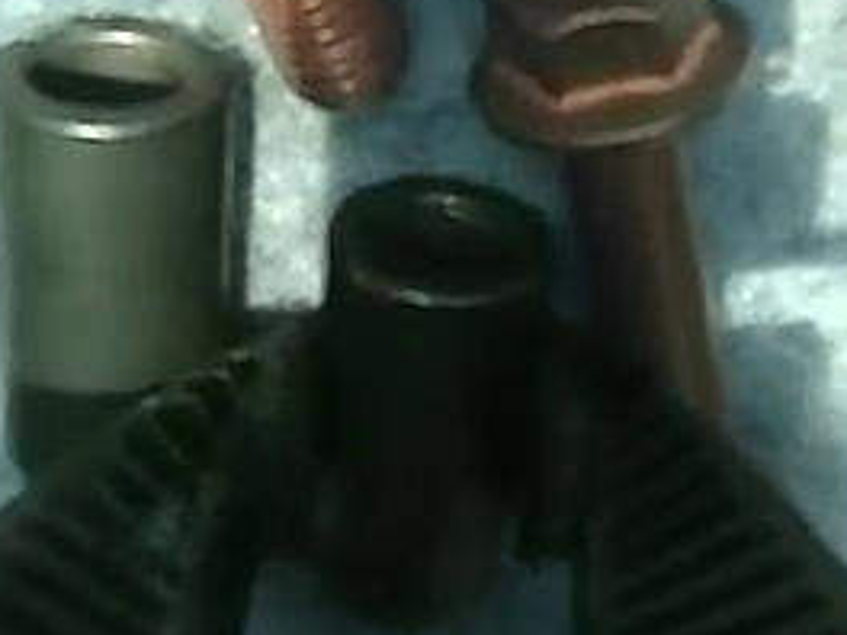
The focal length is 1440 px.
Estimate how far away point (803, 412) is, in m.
0.131
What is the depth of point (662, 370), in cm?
11.6
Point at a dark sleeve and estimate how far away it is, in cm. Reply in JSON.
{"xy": [428, 412], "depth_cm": 10.9}
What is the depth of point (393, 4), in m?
0.108
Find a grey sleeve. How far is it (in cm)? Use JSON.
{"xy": [113, 194], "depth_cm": 10.1}
